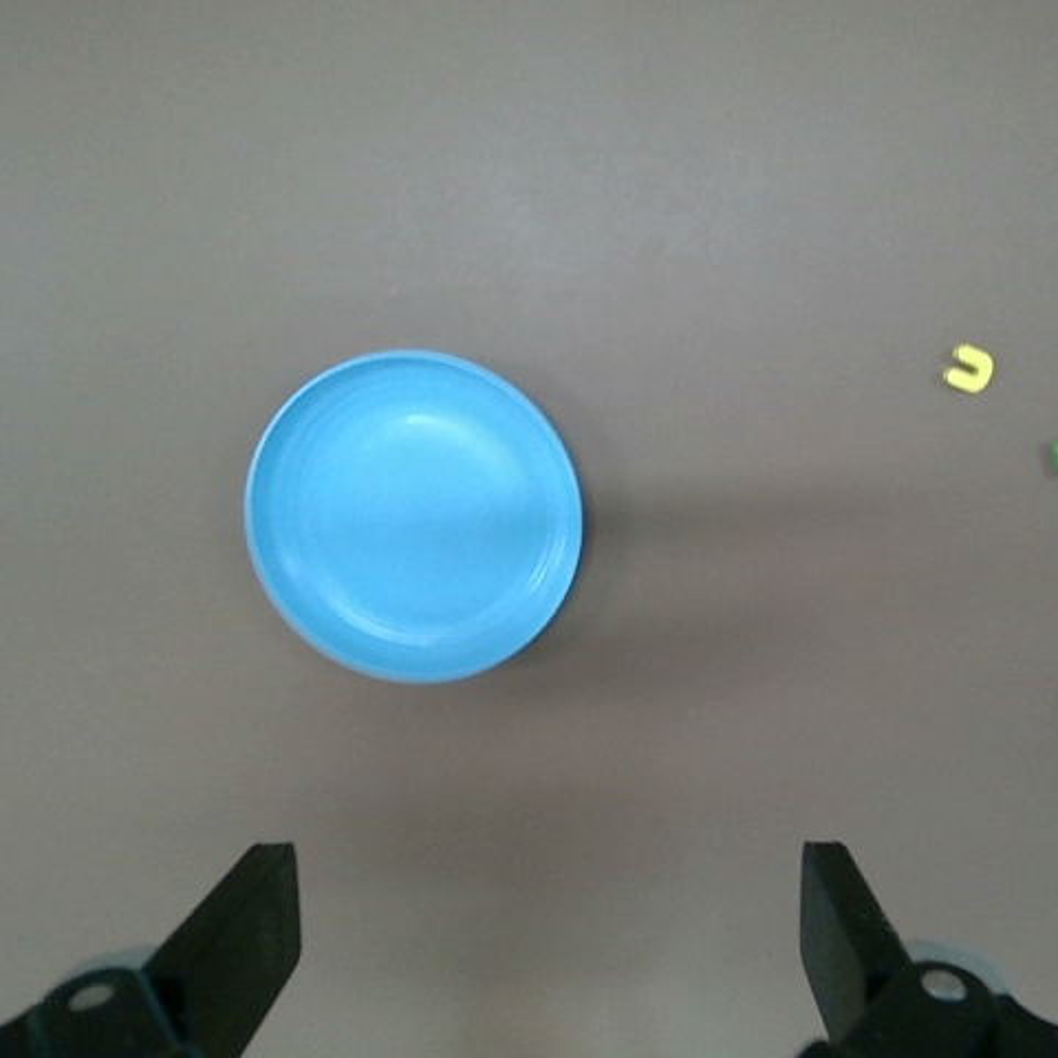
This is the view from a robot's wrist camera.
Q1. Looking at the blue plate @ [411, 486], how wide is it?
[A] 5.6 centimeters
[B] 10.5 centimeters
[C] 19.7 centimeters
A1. [C]

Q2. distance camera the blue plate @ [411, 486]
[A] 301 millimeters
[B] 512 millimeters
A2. [B]

